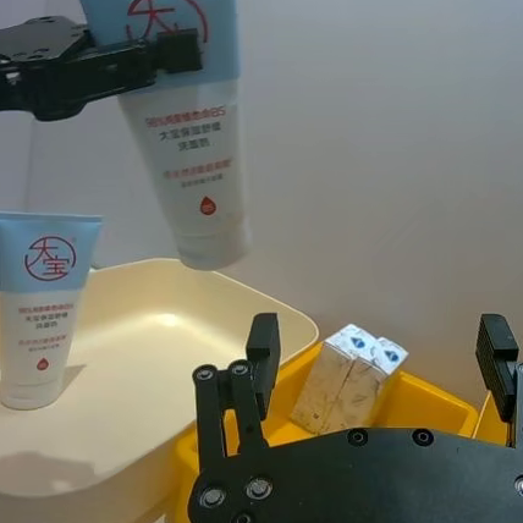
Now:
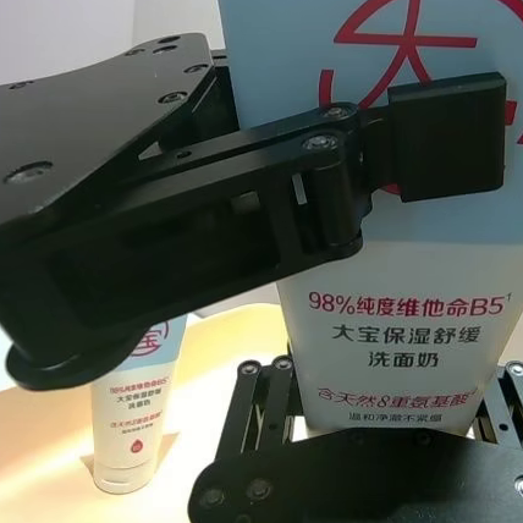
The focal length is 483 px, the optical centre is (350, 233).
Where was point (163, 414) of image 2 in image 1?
[68, 340]
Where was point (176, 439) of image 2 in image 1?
[81, 371]
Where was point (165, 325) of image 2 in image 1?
[72, 254]
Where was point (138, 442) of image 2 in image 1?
[44, 361]
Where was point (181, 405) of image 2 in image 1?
[86, 344]
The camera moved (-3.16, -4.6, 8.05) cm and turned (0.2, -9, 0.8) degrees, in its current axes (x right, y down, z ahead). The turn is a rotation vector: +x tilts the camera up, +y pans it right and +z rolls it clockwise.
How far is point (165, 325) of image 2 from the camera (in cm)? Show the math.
In image 1: (72, 254)
Lens distortion: small
With the camera's turn undone = (72, 254) rotated by (-0.2, 9, -0.8) degrees = (166, 257)
Shift in y = 257 - 325 = -68 px
Pixels from centre = 257 - 233 = 24 px
Depth = (focal length * move down - pixels from centre * move ahead) / shift = (483 * (-4.6) - 24 * 8.05) / (-68) = (-2221.8 - 193.2) / (-68) = -2415 / (-68) = 35.5 cm
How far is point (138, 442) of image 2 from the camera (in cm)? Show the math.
In image 1: (44, 361)
Lens distortion: small
With the camera's turn undone = (44, 361) rotated by (-0.2, 9, -0.8) degrees = (143, 356)
Shift in y = 356 - 442 = -86 px
Pixels from centre = 356 - 233 = 123 px
Depth = (focal length * move down - pixels from centre * move ahead) / shift = (483 * (-4.6) - 123 * 8.05) / (-86) = (-2221.8 - 990.15) / (-86) = -3211.95 / (-86) = 37.3 cm
